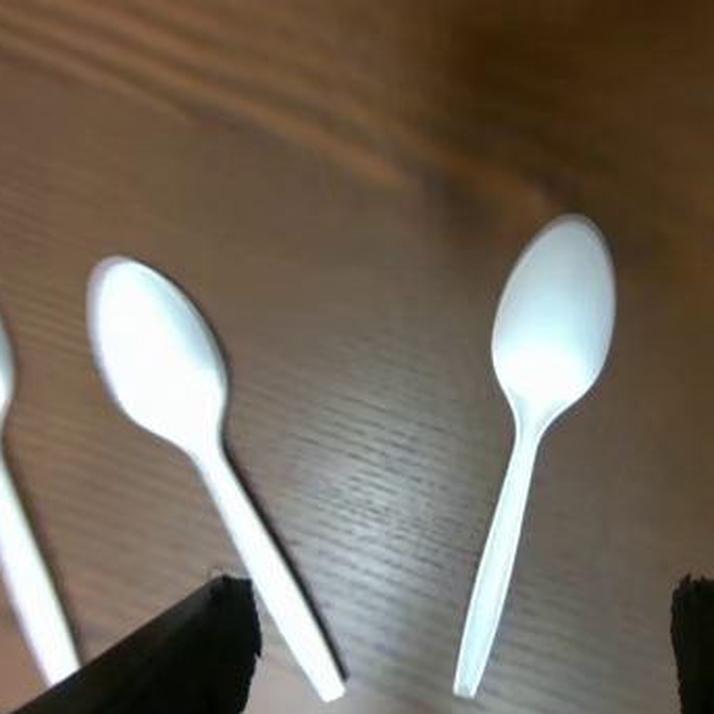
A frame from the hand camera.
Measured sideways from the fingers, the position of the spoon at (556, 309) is 3.2 cm to the right.
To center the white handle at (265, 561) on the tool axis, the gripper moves 6.7 cm to the left and 9.1 cm down.
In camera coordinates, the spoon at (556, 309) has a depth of 21.4 cm.
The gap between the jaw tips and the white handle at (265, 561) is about 16.1 cm.
